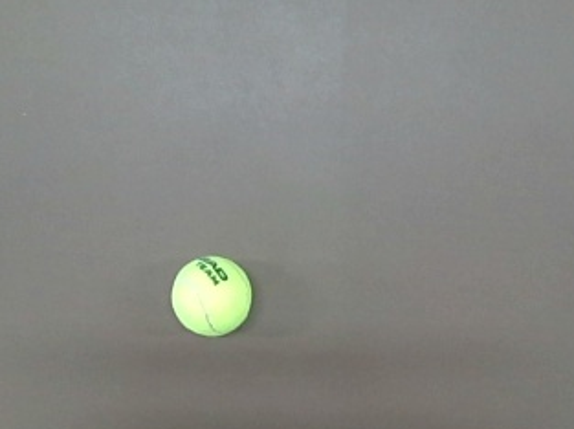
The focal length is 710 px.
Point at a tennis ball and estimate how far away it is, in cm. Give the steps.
Location: (211, 296)
Endpoints: (171, 296), (252, 296)
Apparent size = 252 - 171 = 81 px
Real size ≈ 6.5 cm
Distance from the camera = focal length · real size / apparent size = 710 · 6.5 / 81 = 57.0 cm
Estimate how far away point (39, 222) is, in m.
0.61
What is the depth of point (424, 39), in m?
0.59
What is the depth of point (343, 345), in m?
0.62
